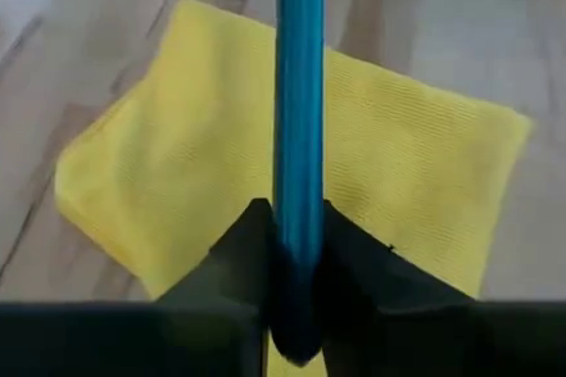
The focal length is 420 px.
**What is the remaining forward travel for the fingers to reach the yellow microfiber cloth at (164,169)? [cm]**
11.4 cm

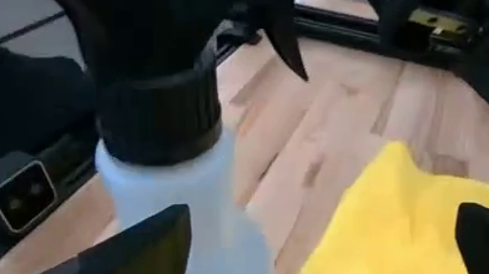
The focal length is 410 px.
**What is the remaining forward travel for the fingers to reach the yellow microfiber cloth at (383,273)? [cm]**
14.8 cm

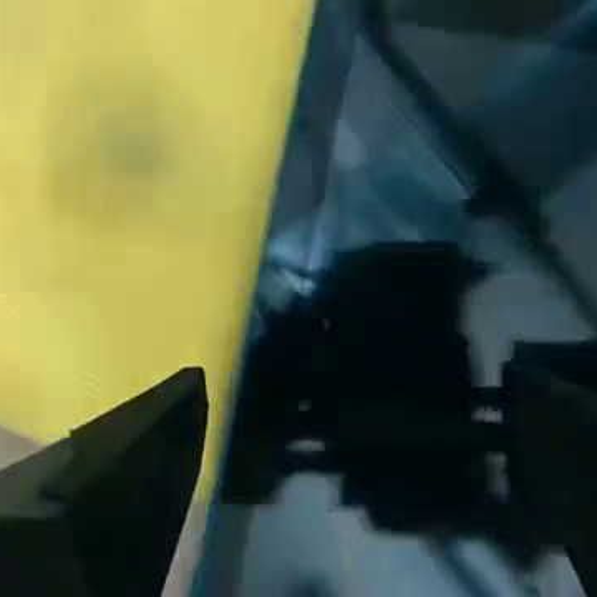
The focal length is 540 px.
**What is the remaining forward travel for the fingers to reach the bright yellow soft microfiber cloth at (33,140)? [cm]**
5.0 cm

